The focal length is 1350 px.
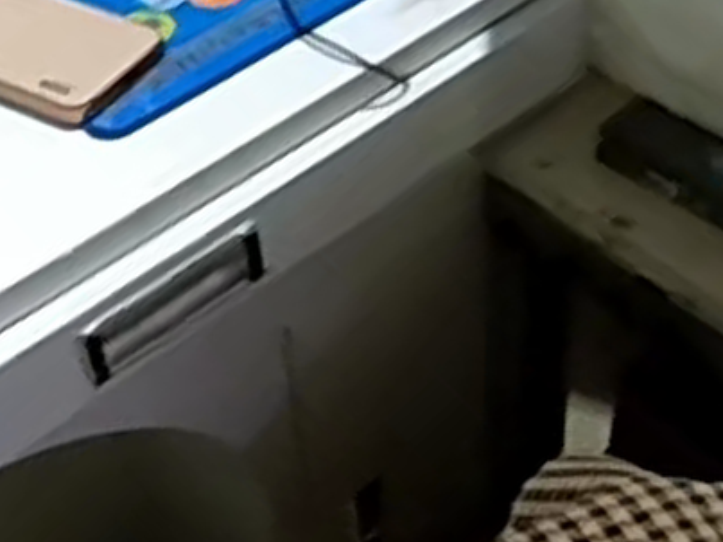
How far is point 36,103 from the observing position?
27.03 inches

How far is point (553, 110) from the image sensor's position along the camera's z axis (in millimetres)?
835

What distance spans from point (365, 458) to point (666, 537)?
1.220 feet

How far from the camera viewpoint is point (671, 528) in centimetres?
58.0

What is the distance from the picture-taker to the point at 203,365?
750mm

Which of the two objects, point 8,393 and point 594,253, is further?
point 594,253

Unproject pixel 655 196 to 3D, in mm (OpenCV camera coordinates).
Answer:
(172, -43, 785)

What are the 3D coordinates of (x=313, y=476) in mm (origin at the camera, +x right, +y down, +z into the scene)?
(-32, 135, 910)

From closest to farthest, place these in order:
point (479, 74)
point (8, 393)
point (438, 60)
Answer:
1. point (8, 393)
2. point (438, 60)
3. point (479, 74)

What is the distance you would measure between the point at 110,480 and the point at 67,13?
580 mm

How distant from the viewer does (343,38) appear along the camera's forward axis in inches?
28.19

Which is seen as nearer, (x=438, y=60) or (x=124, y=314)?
(x=124, y=314)

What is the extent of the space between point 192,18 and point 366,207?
0.564ft

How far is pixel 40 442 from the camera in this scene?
67.2cm

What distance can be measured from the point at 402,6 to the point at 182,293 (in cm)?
20.3

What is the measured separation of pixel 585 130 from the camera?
2.678ft

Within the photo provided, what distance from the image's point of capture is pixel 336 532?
962 mm

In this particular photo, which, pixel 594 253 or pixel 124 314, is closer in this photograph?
pixel 124 314

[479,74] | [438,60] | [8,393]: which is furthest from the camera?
[479,74]

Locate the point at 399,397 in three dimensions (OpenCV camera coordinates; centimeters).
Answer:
(2.6, 8.5, 92.1)

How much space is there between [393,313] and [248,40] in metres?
0.244

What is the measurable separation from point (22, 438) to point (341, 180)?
0.263 m

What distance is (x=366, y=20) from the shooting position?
733 mm
